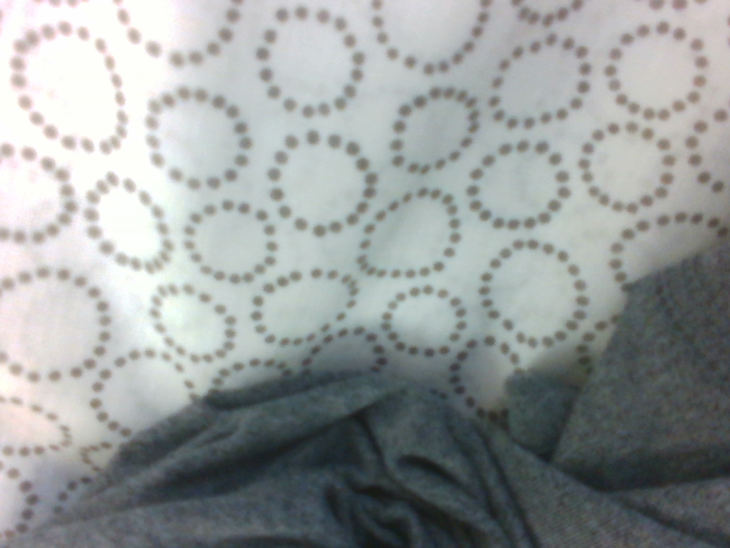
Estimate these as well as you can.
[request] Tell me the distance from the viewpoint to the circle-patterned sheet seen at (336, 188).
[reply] 11.2 centimetres
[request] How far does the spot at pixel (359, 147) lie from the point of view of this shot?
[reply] 11.0 centimetres
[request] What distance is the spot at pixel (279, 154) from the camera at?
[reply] 10.9 centimetres
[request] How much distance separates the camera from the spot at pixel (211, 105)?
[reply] 10.7 centimetres
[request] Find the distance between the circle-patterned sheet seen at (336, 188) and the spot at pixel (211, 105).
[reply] 2.0 centimetres
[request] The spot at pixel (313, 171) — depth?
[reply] 11.0 centimetres
